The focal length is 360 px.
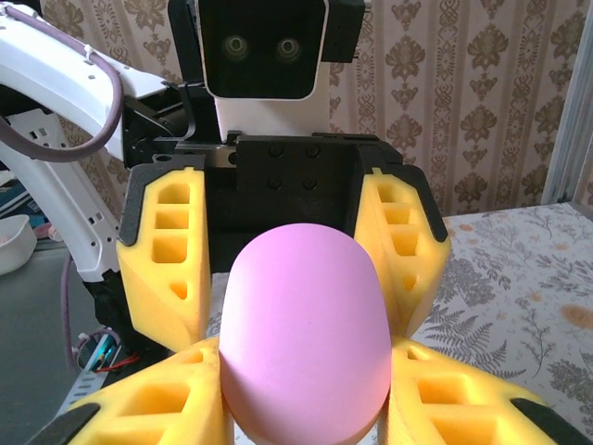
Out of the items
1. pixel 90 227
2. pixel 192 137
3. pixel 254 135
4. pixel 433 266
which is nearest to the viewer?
pixel 433 266

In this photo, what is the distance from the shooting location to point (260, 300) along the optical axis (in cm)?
8.4

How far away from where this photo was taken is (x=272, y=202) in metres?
0.163

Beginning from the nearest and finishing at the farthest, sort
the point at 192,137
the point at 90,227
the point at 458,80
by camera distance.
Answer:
the point at 192,137
the point at 90,227
the point at 458,80

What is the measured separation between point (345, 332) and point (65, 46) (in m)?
0.335

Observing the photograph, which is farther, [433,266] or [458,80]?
[458,80]

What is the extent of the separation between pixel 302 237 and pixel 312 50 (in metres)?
0.077

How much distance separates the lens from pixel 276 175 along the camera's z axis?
0.515 feet

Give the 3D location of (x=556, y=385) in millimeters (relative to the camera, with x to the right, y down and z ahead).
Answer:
(285, 181, 396)

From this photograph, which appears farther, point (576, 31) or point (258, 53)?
point (576, 31)

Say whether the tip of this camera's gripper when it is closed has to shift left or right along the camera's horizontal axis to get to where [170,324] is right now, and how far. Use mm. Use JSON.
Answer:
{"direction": "left", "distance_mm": 38}

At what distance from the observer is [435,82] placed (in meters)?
0.654

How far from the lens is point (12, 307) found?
642 millimetres

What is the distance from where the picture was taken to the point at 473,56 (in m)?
0.630

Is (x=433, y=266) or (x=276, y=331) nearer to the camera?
(x=276, y=331)

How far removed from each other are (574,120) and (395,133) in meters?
0.332

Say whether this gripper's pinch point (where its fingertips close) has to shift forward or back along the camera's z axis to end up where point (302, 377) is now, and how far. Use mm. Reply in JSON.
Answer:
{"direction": "back", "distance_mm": 18}

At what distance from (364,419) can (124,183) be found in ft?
2.530

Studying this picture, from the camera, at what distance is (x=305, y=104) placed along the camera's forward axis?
160 millimetres

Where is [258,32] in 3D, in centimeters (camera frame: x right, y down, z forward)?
(-1.4, -6.6, 12.5)

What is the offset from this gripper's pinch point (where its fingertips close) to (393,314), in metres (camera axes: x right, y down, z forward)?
(0.027, -0.008, 0.014)

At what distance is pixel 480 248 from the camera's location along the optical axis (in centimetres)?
61.4

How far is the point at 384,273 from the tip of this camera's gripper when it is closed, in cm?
3.9

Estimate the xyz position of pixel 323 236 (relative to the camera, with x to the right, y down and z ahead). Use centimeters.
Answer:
(0.6, 0.4, 9.3)

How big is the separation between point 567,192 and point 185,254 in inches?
33.71

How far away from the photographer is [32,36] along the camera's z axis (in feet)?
0.944

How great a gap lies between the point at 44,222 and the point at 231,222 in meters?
0.944
